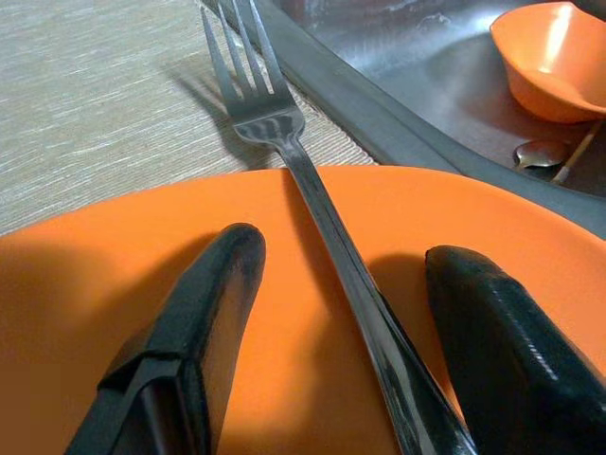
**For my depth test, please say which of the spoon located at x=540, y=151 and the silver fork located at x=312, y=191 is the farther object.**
the spoon

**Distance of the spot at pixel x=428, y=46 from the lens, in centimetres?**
46.9cm

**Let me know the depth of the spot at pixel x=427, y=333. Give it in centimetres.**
9.9cm

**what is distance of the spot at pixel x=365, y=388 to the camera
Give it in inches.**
3.6in

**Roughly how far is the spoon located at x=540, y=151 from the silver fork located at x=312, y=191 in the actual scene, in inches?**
13.7in

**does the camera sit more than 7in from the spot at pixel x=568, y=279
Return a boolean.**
false

